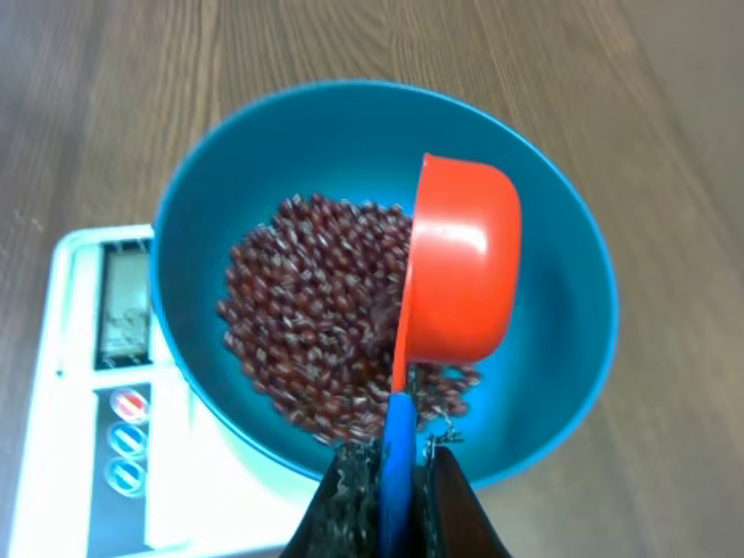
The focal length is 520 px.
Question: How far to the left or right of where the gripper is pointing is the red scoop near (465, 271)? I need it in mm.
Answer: Right 13 millimeters

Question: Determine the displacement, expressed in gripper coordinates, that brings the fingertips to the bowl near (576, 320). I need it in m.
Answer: Right 0.065 meters; down 0.028 meters; forward 0.111 meters

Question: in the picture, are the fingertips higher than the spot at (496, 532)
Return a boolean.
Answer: True

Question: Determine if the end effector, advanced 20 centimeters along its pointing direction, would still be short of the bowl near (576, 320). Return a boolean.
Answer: False

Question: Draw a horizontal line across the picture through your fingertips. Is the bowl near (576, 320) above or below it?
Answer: Above

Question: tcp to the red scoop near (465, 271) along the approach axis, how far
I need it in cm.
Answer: 5.2 centimeters

